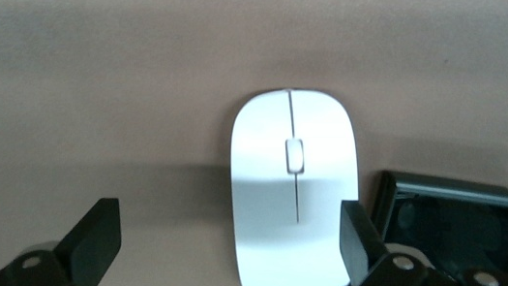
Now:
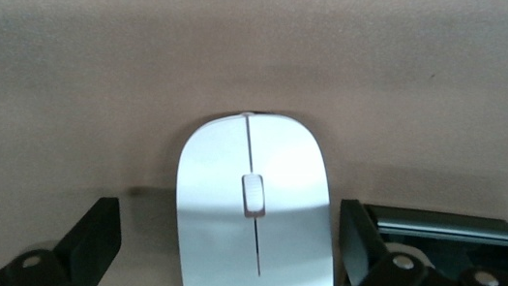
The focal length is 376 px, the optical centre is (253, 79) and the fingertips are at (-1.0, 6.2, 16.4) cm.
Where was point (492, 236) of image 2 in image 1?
[494, 198]
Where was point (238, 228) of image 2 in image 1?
[281, 183]
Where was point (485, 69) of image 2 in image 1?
[492, 56]
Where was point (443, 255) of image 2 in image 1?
[451, 212]
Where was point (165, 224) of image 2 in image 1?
[217, 183]
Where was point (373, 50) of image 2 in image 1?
[395, 39]
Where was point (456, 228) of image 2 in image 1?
[463, 190]
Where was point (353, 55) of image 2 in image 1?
[378, 42]
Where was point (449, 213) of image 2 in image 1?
[457, 180]
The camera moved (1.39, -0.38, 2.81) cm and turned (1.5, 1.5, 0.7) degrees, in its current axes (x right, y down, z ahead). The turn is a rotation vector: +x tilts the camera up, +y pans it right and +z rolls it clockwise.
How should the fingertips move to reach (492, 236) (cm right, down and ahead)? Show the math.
In image 1: (494, 198)
Lens distortion: small
Corrected for the turn = (494, 198) rotated by (-1.5, -1.5, -0.7) degrees = (484, 204)
Shift in y = 204 - 236 = -32 px
Pixels from centre = 204 - 79 = 125 px
Depth = (focal length * move down - pixels from centre * move ahead) / shift = (376 * (-0.38) - 125 * 2.81) / (-32) = (-142.88 - 351.25) / (-32) = -494.13 / (-32) = 15.4 cm
Right of the camera = (x - centre x) * depth / focal length = (492 - 253) * 15.4 / 376 = 9.8 cm
Down from the camera = (y - centre y) * depth / focal length = (236 - 79) * 15.4 / 376 = 6.4 cm
Offset = (right, down, depth) - fingertips = (9.8, 6.4, 15.4) - (-1.0, 6.2, 16.4) = (10.8, 0.2, -1.0) cm
Between the fingers? no
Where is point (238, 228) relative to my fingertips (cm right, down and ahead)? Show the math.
In image 1: (281, 183)
Lens distortion: small
Corrected for the turn = (281, 183) rotated by (-1.5, -1.5, -0.7) degrees = (273, 193)
Shift in x = 273 - 238 = 35 px
Pixels from centre = 273 - 253 = 20 px
Depth = (focal length * move right - pixels from centre * move ahead) / shift = (376 * 1.39 - 20 * 2.81) / 35 = (522.64 - 56.2) / 35 = 466.44 / 35 = 13.3 cm
Right of the camera = (x - centre x) * depth / focal length = (238 - 253) * 13.3 / 376 = -0.5 cm
Down from the camera = (y - centre y) * depth / focal length = (228 - 79) * 13.3 / 376 = 5.3 cm
Offset = (right, down, depth) - fingertips = (-0.5, 5.3, 13.3) - (-1.0, 6.2, 16.4) = (0.5, -0.9, -3.1) cm
Between the fingers? maybe
